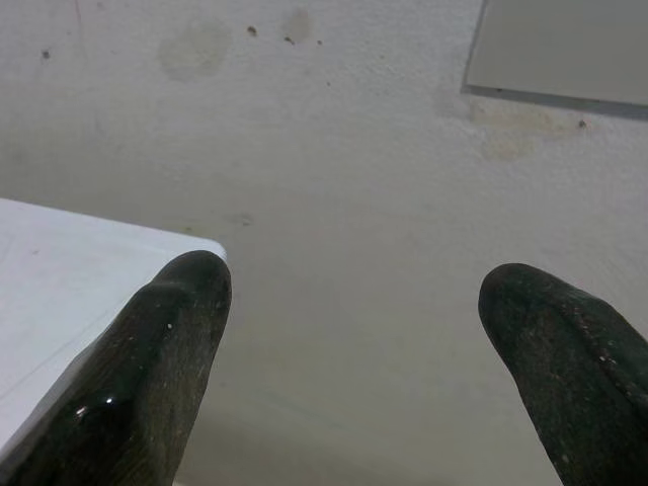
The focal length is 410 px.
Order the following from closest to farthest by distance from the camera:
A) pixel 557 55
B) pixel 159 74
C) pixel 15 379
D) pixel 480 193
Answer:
pixel 15 379
pixel 557 55
pixel 480 193
pixel 159 74

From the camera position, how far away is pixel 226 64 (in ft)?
1.22

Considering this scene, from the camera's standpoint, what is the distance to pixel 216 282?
0.299ft

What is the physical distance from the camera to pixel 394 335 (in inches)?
17.66

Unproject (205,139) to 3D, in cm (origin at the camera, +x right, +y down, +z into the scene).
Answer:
(-12.4, -10.2, 41.2)

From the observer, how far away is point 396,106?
0.35 m

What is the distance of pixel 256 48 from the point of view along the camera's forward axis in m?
0.36

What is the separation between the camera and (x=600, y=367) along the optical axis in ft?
0.20

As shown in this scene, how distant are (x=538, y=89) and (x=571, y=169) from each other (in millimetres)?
70

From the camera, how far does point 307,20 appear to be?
33.8cm

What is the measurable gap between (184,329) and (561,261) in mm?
369

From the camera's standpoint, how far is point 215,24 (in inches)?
14.21

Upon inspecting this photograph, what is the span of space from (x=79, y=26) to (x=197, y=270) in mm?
435

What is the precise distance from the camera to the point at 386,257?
0.41 meters

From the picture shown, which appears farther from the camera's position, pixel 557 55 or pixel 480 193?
pixel 480 193

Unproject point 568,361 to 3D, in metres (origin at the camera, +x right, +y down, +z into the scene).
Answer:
(0.040, 0.020, 0.069)

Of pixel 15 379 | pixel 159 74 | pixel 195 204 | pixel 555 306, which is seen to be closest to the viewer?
pixel 555 306

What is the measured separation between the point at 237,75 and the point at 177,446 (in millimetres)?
359

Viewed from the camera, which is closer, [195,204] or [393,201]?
[393,201]

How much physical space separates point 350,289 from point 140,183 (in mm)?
261

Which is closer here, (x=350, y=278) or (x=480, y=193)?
(x=480, y=193)

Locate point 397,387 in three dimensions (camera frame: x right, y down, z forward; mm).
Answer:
(79, 168, 478)

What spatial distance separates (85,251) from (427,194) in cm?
28.3
